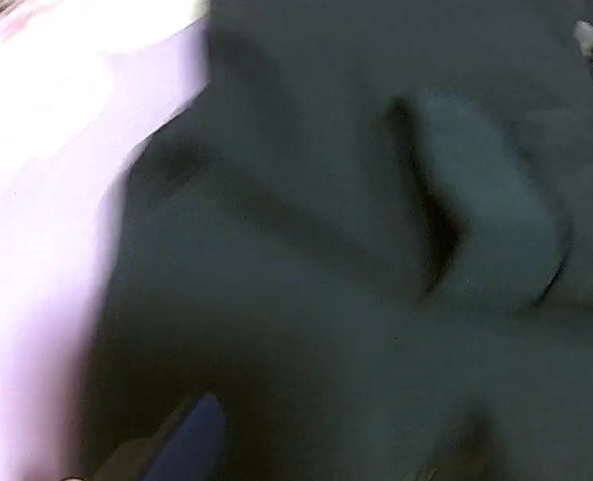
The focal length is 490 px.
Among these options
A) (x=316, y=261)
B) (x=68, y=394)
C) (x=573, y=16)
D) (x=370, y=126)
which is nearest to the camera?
(x=68, y=394)

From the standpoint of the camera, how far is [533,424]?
153 mm

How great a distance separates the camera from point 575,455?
14.9 centimetres

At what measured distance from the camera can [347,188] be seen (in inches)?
6.91

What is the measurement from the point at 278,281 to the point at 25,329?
0.088 meters

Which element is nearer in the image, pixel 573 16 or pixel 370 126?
pixel 370 126

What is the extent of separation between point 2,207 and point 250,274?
0.098 meters

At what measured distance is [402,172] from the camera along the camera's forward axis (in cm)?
18.9

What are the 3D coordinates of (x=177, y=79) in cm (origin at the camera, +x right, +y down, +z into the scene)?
(-5.6, -7.1, 20.9)

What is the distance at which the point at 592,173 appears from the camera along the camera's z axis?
232mm

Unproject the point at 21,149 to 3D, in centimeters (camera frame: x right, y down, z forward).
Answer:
(-11.2, -3.6, 17.2)

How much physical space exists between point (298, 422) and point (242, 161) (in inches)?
3.30

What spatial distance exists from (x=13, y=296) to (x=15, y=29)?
0.463 feet

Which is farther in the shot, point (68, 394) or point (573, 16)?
point (573, 16)

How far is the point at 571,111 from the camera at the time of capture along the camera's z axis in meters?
0.262

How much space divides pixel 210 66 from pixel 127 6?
0.302 feet

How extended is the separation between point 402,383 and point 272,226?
6.8 cm

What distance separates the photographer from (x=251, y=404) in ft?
0.458

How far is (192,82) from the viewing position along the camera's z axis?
210 mm

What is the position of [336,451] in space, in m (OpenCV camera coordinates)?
(0.010, 0.063, 0.137)

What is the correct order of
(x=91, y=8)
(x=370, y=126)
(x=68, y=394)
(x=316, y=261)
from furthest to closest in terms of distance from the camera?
(x=91, y=8), (x=370, y=126), (x=316, y=261), (x=68, y=394)

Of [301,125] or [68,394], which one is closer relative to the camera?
[68,394]

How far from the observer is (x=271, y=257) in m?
0.165
